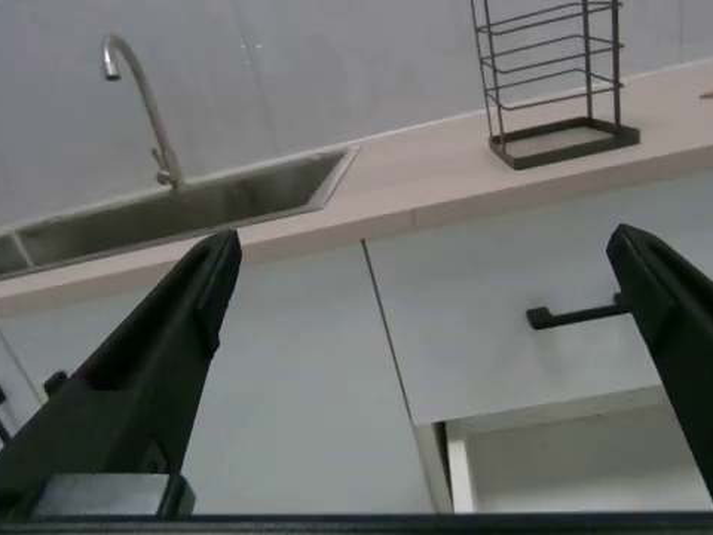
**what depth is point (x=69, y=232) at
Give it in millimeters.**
1003 mm

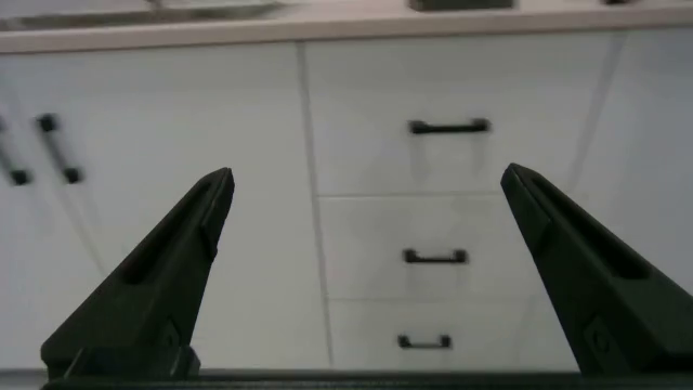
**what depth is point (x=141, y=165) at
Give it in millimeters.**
527 mm

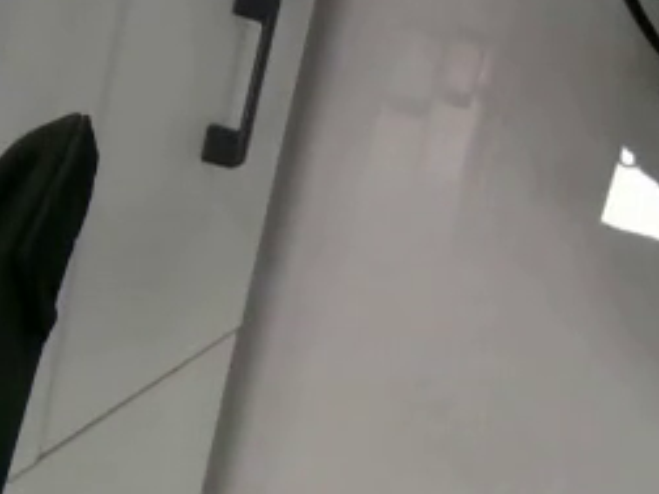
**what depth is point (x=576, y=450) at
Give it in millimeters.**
649 mm

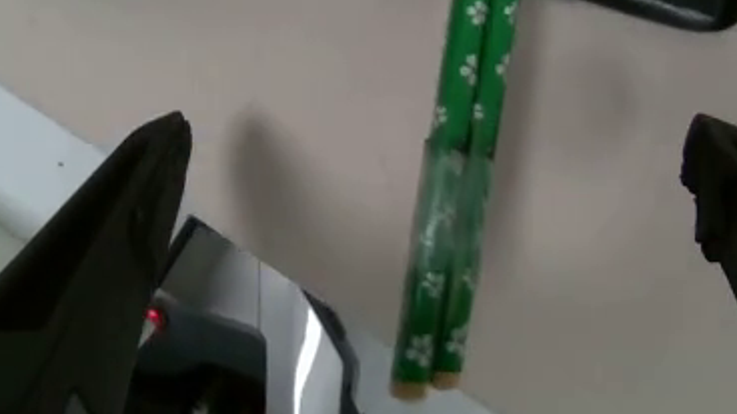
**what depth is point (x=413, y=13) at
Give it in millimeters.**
149 mm

